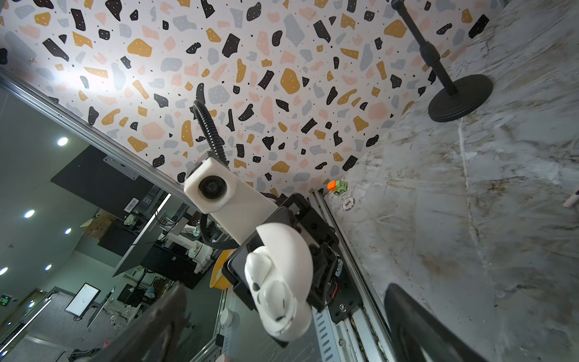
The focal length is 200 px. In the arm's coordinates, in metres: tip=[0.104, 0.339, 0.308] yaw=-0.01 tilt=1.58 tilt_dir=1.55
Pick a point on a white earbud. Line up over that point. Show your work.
White earbud: at (258, 269)
Going straight down, the gripper lands at: (283, 295)
Gap right in the picture ≈ -0.011 m
Gap up in the picture ≈ 0.016 m
Picture right, in the arm's axes = (cos(yaw), sin(yaw)) = (cos(-0.01), sin(-0.01)) = (1.000, -0.010)
Picture up, in the arm's axes = (-sin(yaw), cos(yaw)) = (0.010, 1.000)
Move = gap right × picture right + gap up × picture up = -0.011 × (1.000, -0.010) + 0.016 × (0.010, 1.000) = (-0.011, 0.016) m
Goal = tip + move = (0.104, 0.339) + (-0.011, 0.016) = (0.093, 0.355) m
Distance to move = √((-0.011)² + 0.016²) = 0.019 m
Already lined up (within 0.02 m)? 0.019 < 0.02, so yes
